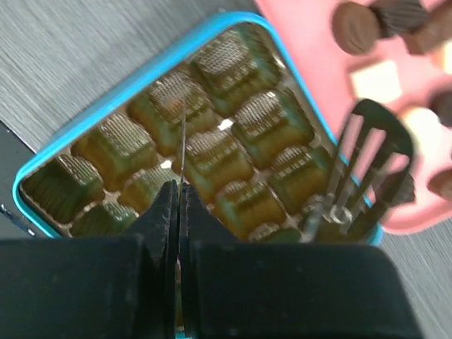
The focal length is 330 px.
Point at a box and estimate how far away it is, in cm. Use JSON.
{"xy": [127, 92], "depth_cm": 17.3}
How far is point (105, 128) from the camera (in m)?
0.233
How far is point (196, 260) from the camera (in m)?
0.040
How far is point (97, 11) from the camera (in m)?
0.207
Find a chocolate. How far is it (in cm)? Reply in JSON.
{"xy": [356, 27], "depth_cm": 20.0}
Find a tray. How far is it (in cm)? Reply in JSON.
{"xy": [273, 0], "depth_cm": 20.4}
